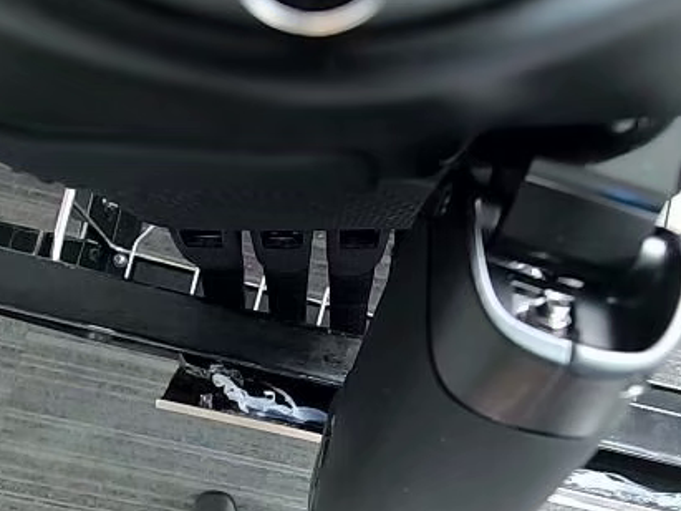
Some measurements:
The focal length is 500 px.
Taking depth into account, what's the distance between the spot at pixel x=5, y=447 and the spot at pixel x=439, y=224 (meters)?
0.804

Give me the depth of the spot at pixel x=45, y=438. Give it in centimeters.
66.0

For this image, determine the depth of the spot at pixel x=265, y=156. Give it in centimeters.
5.7

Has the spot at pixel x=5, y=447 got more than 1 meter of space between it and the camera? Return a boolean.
false

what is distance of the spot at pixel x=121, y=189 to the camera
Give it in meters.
0.066

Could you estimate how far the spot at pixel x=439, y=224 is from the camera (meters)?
0.062

